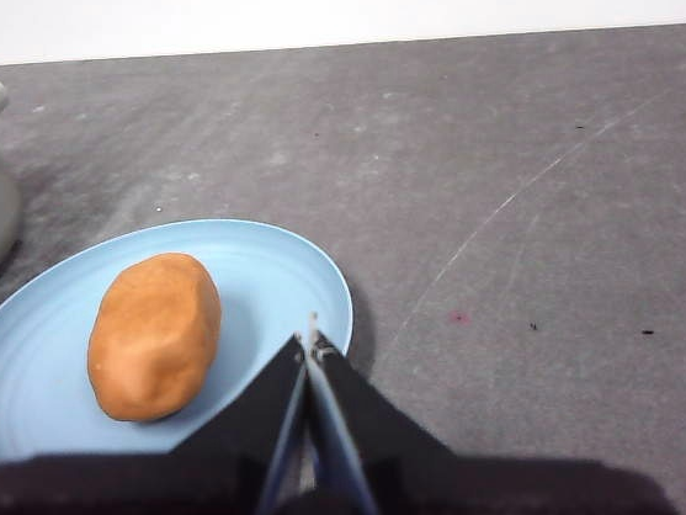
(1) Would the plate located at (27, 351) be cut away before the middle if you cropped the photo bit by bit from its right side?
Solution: No
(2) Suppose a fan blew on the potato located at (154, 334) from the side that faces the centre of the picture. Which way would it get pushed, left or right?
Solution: Left
